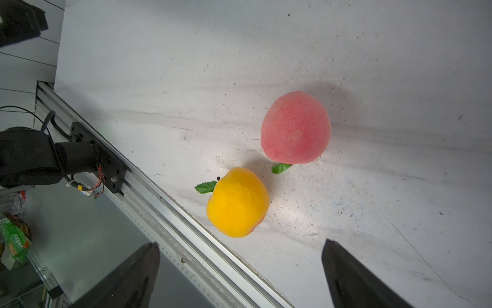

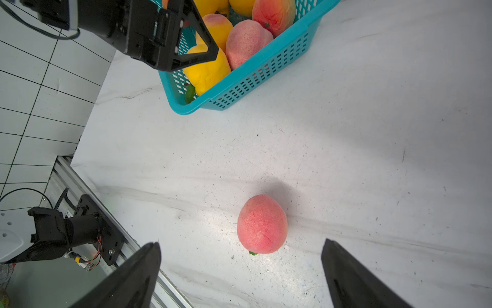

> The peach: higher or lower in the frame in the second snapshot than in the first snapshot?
lower
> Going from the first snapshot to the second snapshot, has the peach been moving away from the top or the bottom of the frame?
the top
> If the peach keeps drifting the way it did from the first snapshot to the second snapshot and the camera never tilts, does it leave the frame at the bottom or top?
bottom
